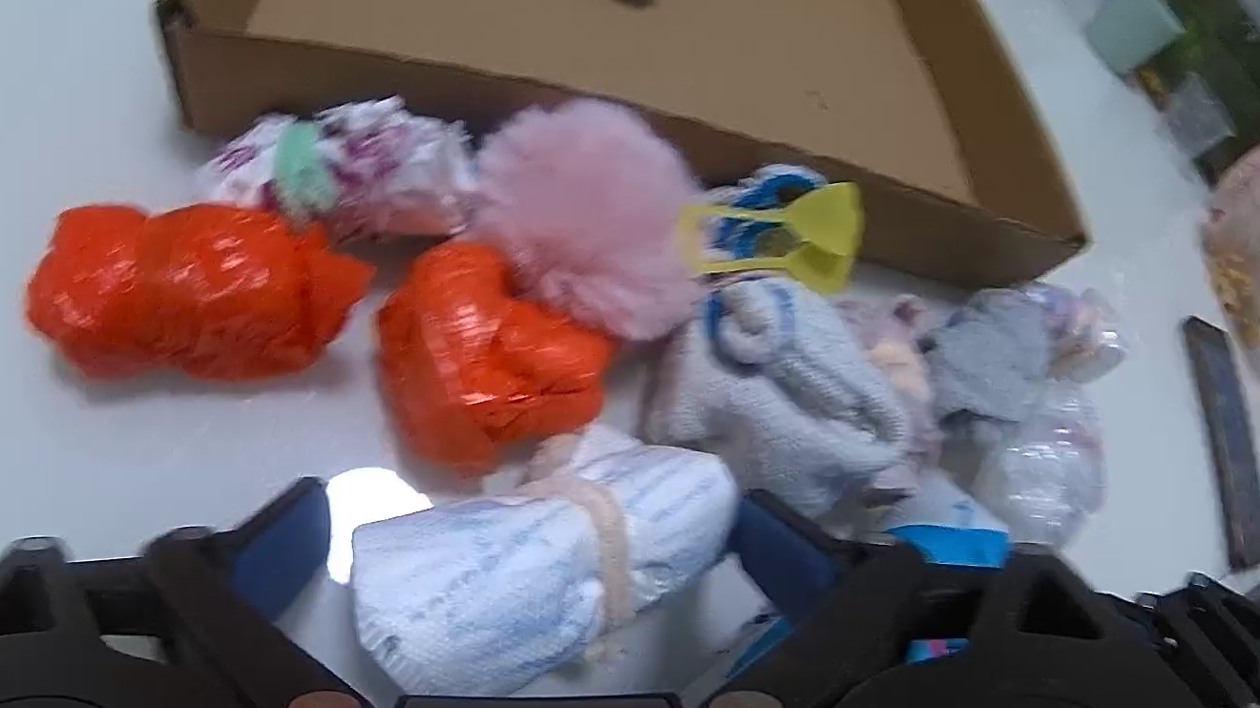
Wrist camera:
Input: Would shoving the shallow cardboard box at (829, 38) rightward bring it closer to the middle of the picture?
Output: no
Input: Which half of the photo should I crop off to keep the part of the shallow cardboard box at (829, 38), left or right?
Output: left
